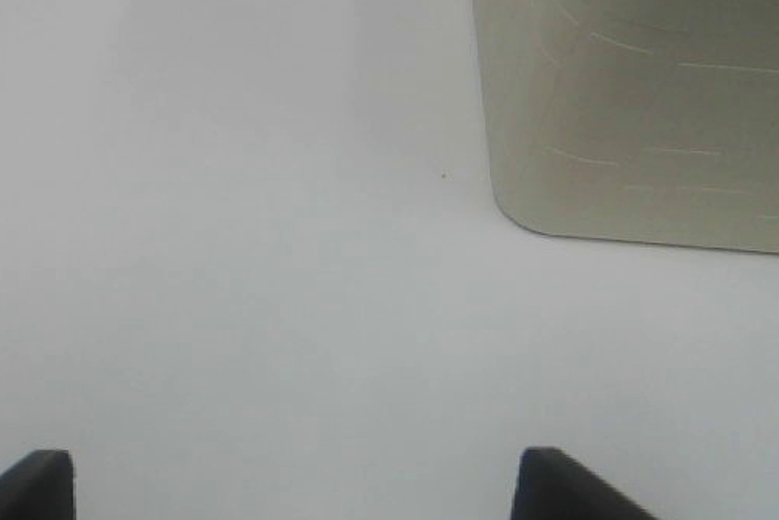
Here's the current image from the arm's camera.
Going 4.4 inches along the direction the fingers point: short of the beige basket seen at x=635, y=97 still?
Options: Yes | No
Yes
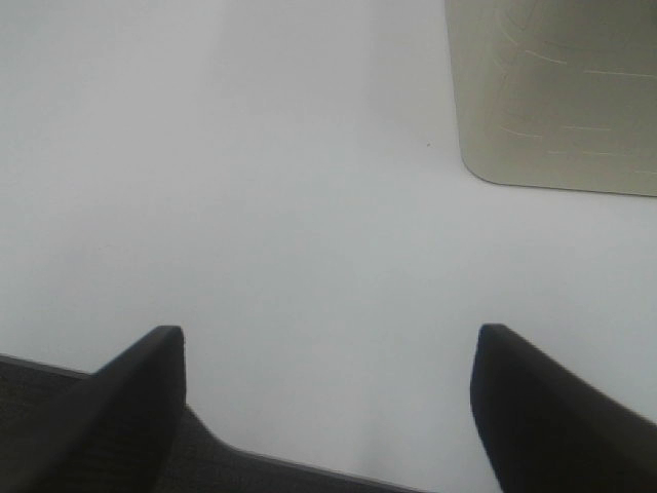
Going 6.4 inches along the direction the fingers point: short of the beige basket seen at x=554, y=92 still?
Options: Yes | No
Yes
